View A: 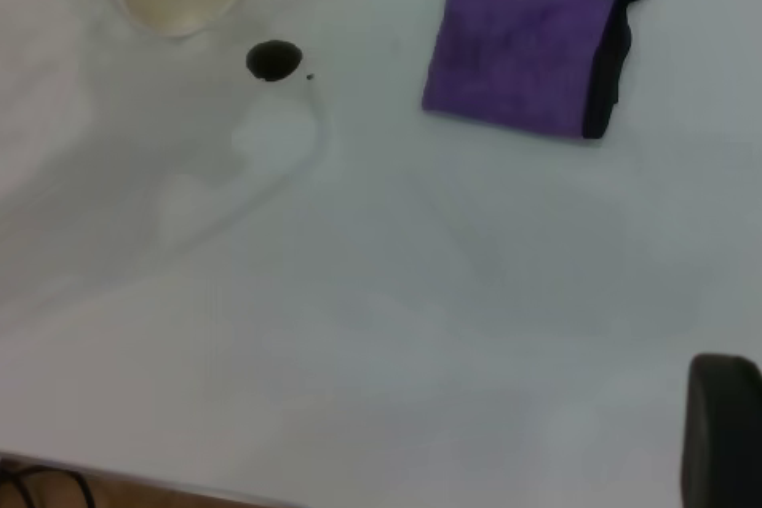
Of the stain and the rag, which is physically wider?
The rag.
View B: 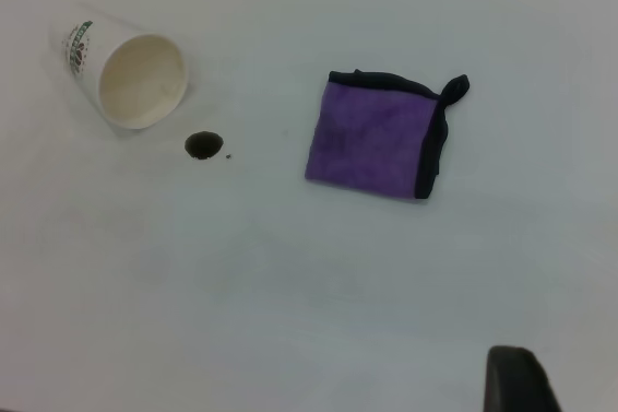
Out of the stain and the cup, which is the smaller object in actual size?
The stain.
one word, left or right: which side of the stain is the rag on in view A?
Right.
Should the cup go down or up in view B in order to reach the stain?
Down.
